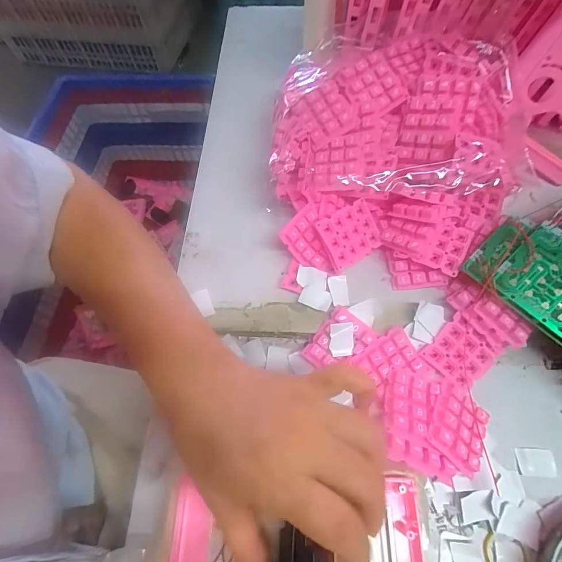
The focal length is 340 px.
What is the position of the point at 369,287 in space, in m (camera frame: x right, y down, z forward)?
(0.089, 0.007, 0.338)

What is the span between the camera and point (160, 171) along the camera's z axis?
3.929ft

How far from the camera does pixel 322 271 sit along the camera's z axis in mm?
333

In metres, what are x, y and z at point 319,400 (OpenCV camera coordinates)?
(0.023, 0.070, 0.199)

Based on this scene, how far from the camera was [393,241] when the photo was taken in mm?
326

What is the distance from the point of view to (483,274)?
298 mm

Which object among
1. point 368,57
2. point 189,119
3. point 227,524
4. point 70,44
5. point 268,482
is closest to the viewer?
point 268,482

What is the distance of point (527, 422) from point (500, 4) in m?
0.398

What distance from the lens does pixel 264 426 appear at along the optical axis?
0.186 meters

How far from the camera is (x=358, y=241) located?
333 millimetres

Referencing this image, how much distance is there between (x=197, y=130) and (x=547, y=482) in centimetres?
110.1

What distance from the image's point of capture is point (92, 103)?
986mm

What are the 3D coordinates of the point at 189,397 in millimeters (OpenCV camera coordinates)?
(-55, 70, 203)

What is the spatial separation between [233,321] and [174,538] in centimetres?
16.7

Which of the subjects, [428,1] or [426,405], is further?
[428,1]

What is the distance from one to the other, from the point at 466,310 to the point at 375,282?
0.085 m

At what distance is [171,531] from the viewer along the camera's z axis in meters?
0.235

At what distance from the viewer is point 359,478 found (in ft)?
0.563

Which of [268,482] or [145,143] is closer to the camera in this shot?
[268,482]

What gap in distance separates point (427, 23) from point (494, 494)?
0.461 meters

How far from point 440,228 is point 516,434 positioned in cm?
18.8

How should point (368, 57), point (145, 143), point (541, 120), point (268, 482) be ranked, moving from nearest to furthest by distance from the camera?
point (268, 482)
point (368, 57)
point (541, 120)
point (145, 143)

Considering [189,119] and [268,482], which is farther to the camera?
[189,119]
